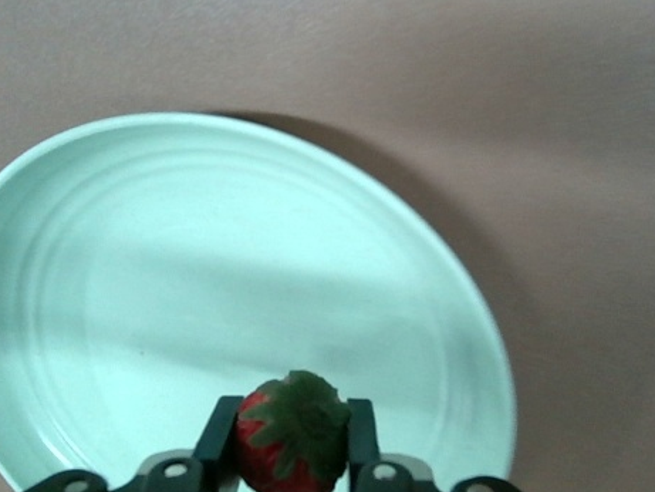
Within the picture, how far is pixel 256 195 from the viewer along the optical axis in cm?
17.6

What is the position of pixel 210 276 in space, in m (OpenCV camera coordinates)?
(-0.041, 0.011, 0.193)

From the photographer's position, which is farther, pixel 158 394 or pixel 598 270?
pixel 158 394

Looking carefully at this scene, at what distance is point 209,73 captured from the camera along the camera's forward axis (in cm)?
16.9

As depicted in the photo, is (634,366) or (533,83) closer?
(533,83)

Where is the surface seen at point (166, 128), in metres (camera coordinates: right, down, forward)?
(-0.046, -0.034, 0.157)

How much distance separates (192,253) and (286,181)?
4.6 cm

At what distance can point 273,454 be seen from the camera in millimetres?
128

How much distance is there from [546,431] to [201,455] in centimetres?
12.7

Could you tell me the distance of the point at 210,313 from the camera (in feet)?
0.651

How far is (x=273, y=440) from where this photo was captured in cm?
12.9

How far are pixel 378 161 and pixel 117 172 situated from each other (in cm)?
8.4

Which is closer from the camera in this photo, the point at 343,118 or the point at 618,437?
the point at 343,118

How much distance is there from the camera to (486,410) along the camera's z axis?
6.76 inches

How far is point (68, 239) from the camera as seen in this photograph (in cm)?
19.5

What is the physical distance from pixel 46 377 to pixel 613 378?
20.7 centimetres

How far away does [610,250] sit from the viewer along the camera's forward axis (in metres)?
0.167

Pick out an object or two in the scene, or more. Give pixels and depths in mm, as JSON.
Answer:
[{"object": "plate", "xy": [84, 293], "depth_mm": 205}]
